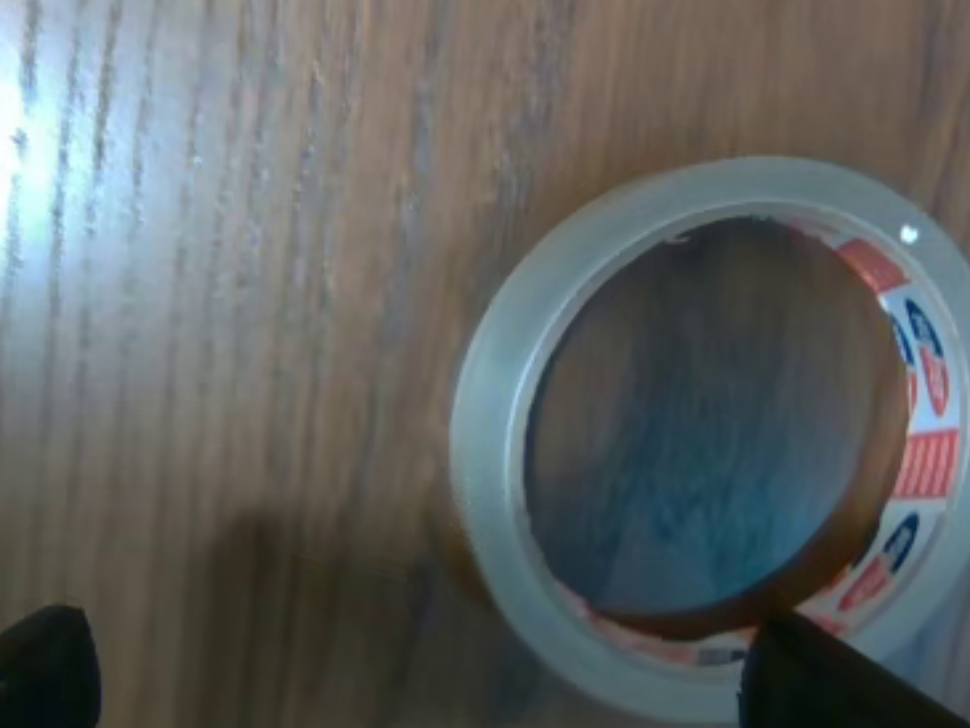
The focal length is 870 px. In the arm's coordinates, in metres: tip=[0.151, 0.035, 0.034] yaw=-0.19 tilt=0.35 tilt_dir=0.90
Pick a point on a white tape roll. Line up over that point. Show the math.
White tape roll: pixel (668, 681)
Spot straight below the gripper: (358, 510)
Offset right in the image ≈ 0.052 m
Offset up in the image ≈ -0.029 m
Image right, in the arm's axes = (cos(yaw), sin(yaw)) = (cos(-0.19), sin(-0.19)) = (0.982, -0.189)
Image up, in the arm's axes = (-sin(yaw), cos(yaw)) = (0.189, 0.982)
Move = offset right × image right + offset up × image up = 0.052 × (0.982, -0.189) + (-0.029) × (0.189, 0.982) = (0.046, -0.038) m
New position = tip + move = (0.151, 0.035) + (0.046, -0.038) = (0.197, -0.003) m
Distance to move = √(0.046² + (-0.038)²) = 0.060 m
Lined up to begin with (within 0.02 m)? 0.060 ≥ 0.02, so no
